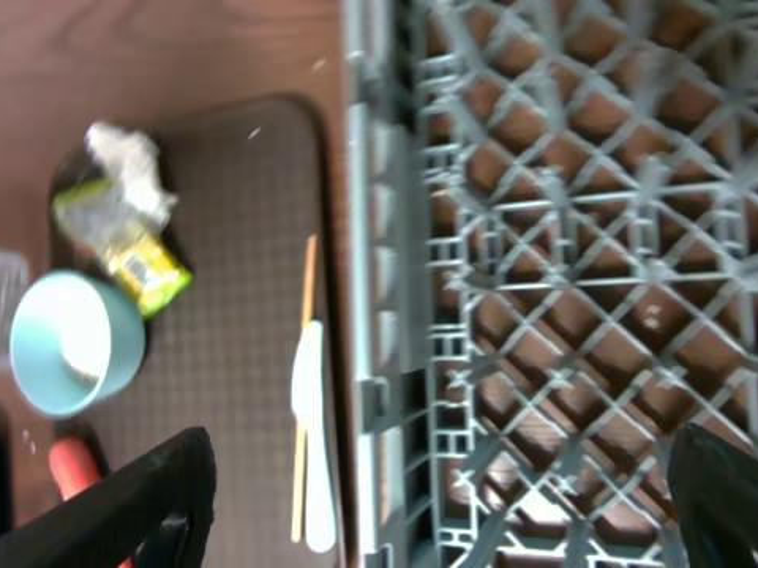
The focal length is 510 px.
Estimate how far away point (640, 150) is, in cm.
33.7
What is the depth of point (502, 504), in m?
0.35
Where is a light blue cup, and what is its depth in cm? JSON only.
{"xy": [76, 313], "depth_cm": 46.5}
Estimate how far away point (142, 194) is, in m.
0.45
